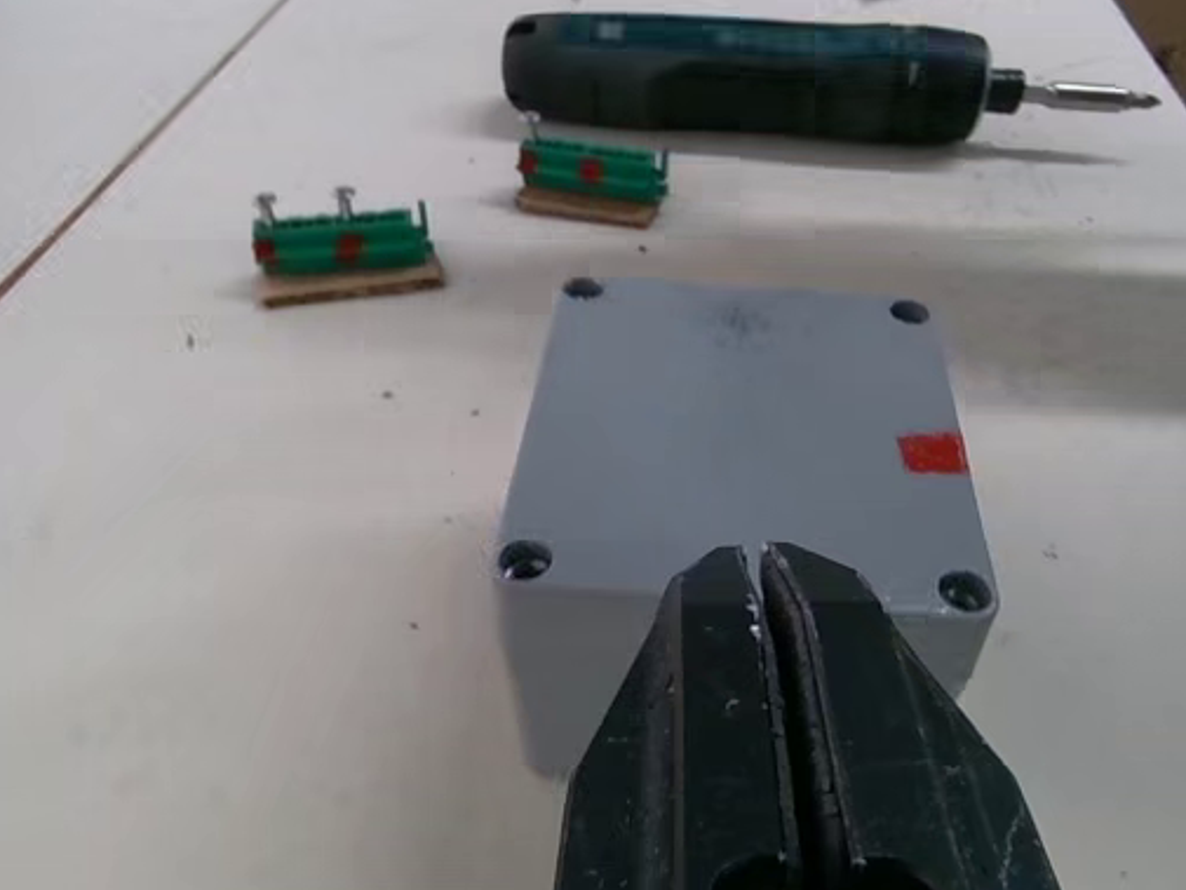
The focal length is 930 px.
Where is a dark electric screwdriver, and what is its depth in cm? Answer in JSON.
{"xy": [912, 85], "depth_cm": 31.8}
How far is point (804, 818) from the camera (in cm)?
6.3
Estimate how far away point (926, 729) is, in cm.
6.6
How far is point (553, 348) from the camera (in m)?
0.162
